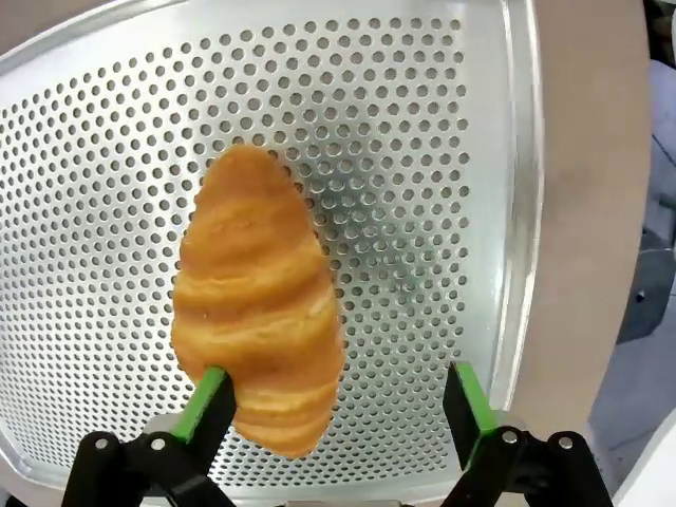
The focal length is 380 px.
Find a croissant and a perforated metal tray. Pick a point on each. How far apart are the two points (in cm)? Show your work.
Croissant: at (257, 308), depth ≈ 12.3 cm
Perforated metal tray: at (397, 106), depth ≈ 14.1 cm
Offset across the image ≈ 9.1 cm
Depth offset = 14.1 - 12.3 = 1.8 cm
Total distance = sqrt(offset across the image^2 + depth offset^2) = sqrt(9.1^2 + 1.8^2) = 9.3 cm
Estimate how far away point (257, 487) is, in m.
0.22
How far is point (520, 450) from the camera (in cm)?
8.4
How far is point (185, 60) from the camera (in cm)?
12.7
